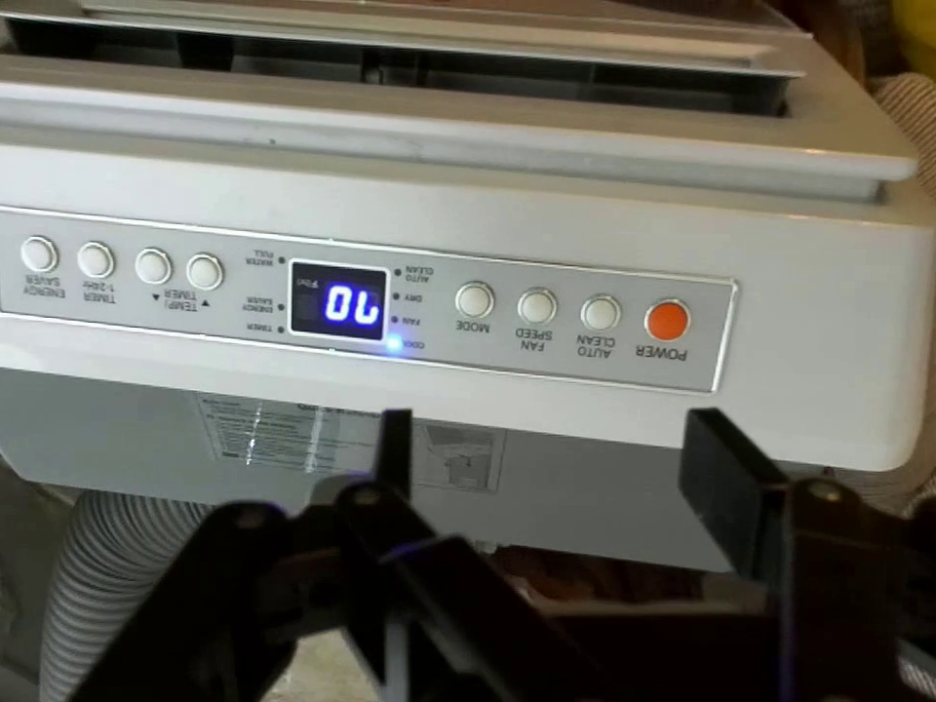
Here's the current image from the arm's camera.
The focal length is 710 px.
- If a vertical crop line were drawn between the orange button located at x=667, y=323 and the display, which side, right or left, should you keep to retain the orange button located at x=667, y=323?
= right
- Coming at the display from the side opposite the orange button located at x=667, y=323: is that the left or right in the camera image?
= left
